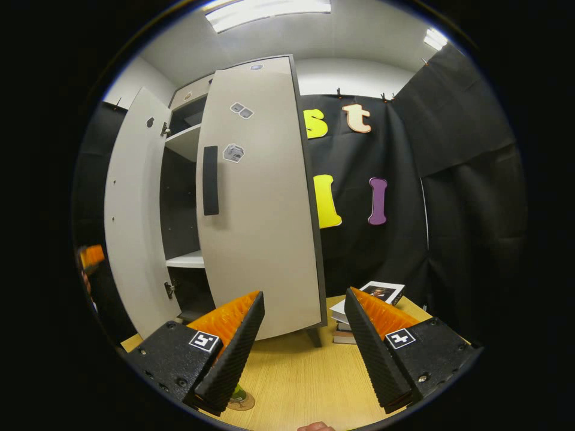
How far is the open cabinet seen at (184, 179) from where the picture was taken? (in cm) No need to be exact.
approximately 75cm
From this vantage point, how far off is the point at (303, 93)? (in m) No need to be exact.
approximately 1.12m
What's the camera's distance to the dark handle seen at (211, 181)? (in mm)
approximately 353mm
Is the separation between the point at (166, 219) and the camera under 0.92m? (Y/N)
Y
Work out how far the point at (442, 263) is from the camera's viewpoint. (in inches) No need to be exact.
approximately 33in
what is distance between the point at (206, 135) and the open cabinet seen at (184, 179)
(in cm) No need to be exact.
approximately 47cm
